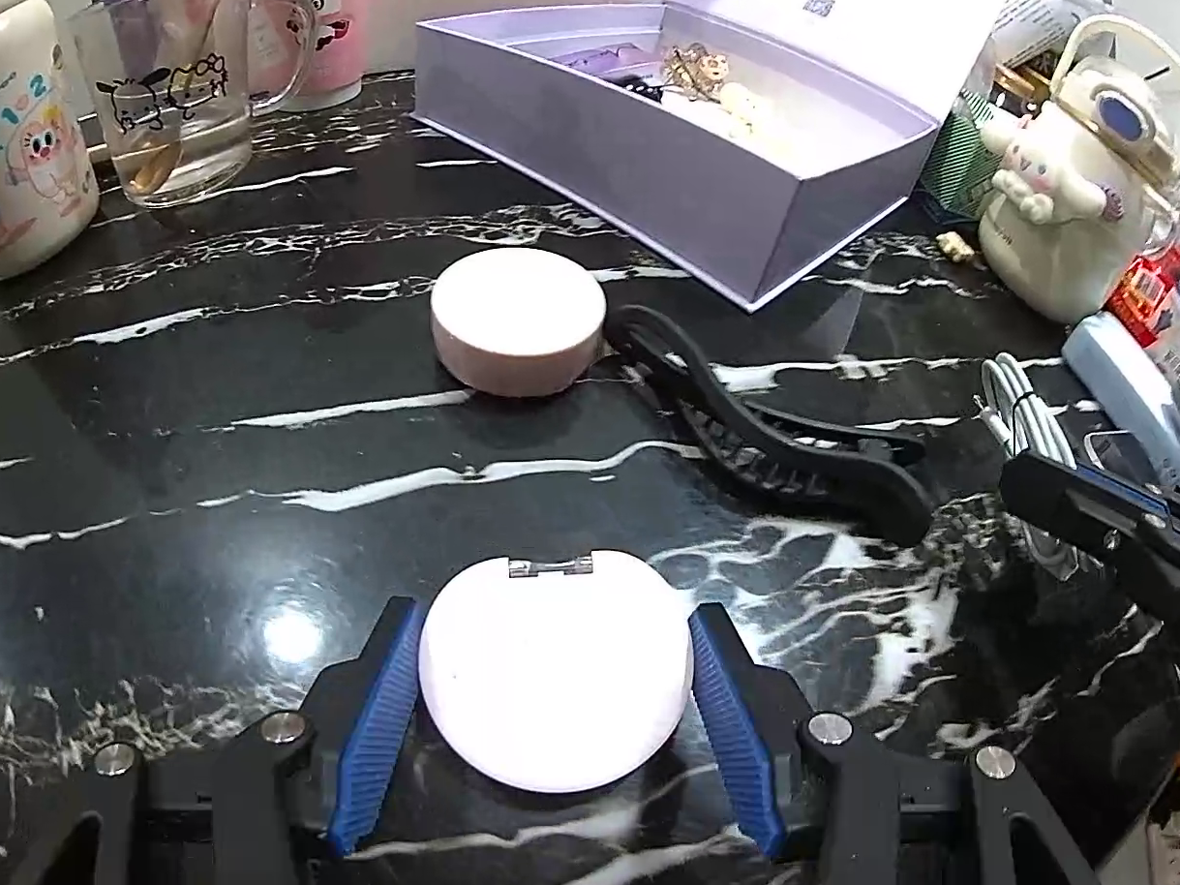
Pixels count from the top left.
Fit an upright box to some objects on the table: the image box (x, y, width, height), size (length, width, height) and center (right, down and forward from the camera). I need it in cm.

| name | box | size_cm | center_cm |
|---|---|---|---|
| black hair clip | [605, 306, 330, 240] | [11.1, 3.5, 2.2] | [5.2, -0.6, 16.7] |

